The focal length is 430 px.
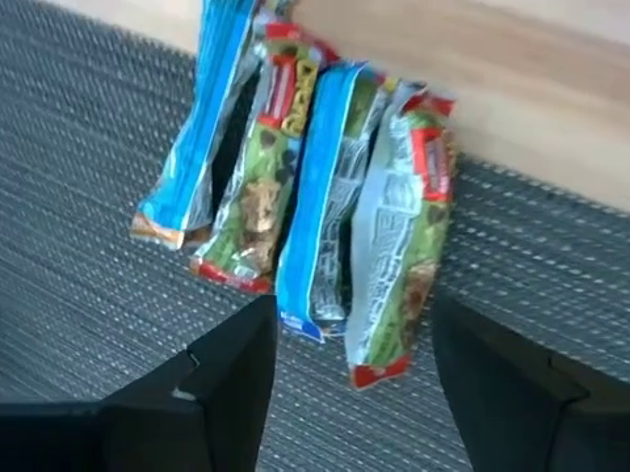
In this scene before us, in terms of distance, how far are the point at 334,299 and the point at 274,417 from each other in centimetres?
8.6

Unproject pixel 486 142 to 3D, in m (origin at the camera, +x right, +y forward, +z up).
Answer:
(0.076, 0.188, 0.041)

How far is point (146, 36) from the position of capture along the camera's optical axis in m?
0.227

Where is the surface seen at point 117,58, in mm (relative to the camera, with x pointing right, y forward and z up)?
(-109, 233, 98)

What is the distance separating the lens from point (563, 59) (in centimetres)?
17.5

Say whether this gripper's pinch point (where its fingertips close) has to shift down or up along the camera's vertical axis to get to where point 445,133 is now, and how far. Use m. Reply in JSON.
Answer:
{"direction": "up", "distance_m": 0.062}

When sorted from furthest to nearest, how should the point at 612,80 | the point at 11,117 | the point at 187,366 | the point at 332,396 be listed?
the point at 11,117
the point at 332,396
the point at 612,80
the point at 187,366

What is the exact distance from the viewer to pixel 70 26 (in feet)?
0.784

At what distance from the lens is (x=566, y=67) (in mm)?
175

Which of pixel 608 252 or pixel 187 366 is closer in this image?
pixel 187 366

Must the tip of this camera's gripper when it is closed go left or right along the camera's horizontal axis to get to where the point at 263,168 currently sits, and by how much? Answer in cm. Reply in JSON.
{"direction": "left", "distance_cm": 3.4}

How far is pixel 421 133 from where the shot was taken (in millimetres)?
170

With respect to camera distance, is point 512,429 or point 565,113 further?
point 565,113

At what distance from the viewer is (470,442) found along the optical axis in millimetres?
83

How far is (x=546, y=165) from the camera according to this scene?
18.2 centimetres

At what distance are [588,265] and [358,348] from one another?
106 mm

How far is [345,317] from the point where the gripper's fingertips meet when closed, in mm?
94

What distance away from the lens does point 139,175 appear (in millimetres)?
239

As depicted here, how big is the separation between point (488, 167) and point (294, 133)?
8.7 centimetres

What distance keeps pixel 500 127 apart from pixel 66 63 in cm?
23.7

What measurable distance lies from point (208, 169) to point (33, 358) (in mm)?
196

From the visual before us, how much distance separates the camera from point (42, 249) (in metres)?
0.266

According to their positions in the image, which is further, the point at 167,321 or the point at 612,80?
the point at 167,321

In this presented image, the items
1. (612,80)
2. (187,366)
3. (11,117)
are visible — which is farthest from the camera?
(11,117)

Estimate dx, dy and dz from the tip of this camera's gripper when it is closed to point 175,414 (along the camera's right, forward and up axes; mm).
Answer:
(-27, -61, -1)

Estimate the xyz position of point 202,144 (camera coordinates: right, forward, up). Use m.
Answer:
(-0.051, 0.195, 0.042)

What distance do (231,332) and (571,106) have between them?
0.171 meters
